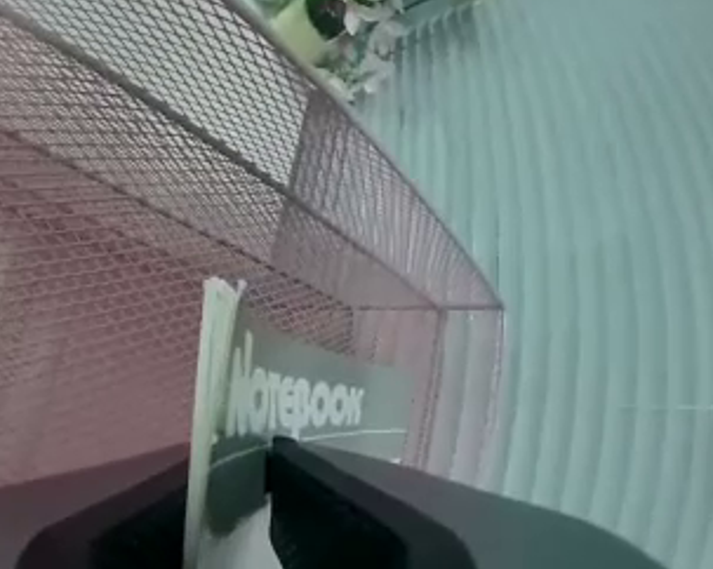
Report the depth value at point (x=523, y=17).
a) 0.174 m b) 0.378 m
b
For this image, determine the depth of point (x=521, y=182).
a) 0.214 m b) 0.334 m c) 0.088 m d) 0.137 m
b
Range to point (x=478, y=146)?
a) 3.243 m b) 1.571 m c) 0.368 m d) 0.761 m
c
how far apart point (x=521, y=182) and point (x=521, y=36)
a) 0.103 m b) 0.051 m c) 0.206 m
c
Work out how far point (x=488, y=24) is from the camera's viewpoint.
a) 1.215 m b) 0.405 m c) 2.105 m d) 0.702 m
b
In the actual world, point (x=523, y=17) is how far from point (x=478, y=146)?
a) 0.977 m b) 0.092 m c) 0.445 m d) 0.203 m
d
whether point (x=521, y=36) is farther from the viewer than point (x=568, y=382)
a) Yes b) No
a
